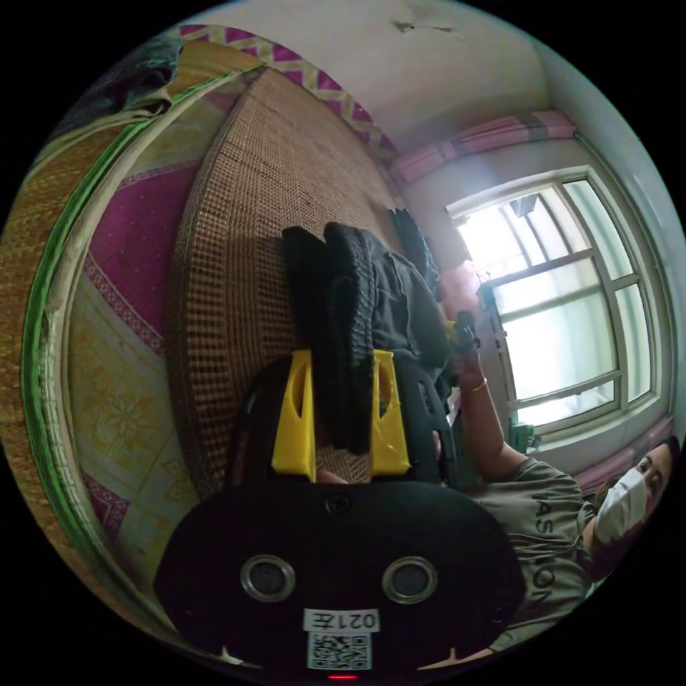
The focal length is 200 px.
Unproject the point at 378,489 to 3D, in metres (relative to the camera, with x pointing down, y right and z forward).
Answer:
(0.040, 0.009, 0.049)

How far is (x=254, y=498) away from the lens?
46mm

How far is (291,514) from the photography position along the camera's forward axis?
0.043 metres

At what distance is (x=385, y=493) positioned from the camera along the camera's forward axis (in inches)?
1.91

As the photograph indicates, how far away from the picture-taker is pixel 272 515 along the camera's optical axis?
42 millimetres

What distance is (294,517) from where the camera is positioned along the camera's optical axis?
0.042m

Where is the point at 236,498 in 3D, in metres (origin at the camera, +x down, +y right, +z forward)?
(0.044, -0.033, 0.045)

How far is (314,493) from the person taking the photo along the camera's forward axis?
4.9 cm

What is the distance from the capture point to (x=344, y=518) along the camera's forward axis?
0.140ft

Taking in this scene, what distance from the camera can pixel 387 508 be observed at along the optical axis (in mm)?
45

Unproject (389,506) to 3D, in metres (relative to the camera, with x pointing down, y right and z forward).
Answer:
(0.043, 0.012, 0.045)

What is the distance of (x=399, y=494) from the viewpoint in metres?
0.048
